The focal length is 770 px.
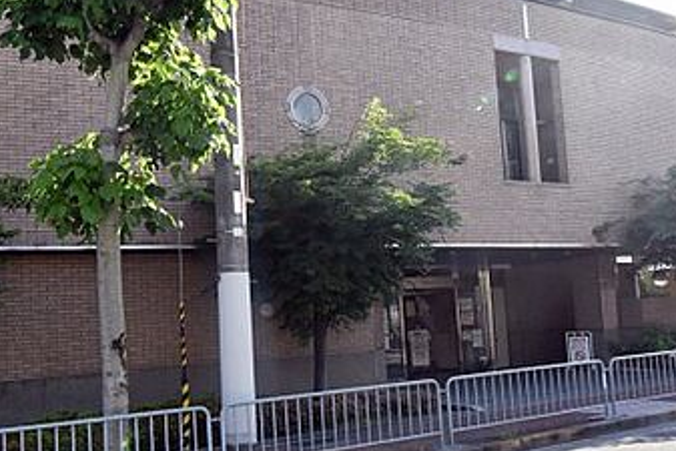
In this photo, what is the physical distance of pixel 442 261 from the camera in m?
18.4

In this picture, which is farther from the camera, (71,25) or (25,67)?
(25,67)

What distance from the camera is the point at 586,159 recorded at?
19068mm

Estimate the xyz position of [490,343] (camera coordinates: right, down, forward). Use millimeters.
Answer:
(4057, 3158, 20584)

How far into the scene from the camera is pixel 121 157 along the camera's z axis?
8118 mm

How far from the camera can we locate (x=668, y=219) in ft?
58.4

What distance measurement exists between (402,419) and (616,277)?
450 inches

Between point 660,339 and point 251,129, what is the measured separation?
11110mm

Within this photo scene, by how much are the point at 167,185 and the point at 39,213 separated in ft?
17.0

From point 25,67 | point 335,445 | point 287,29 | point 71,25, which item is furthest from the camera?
point 287,29

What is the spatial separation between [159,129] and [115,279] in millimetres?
1660

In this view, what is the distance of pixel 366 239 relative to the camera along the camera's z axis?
1203 centimetres

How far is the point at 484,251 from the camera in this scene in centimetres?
1785

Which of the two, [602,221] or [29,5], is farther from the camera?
[602,221]

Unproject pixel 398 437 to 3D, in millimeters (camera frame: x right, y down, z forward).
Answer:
(798, 2822, 10198)

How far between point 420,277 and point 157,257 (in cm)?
839

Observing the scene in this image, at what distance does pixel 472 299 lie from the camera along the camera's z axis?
20487 millimetres

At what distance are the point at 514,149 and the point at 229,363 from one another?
36.9 ft

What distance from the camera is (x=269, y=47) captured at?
582 inches

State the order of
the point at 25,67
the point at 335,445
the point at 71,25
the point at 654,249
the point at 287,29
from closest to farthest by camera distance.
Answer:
the point at 71,25
the point at 335,445
the point at 25,67
the point at 287,29
the point at 654,249

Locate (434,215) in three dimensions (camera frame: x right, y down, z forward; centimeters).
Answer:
(155, -16, 1249)

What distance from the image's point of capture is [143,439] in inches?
350

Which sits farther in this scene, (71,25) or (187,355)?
(187,355)
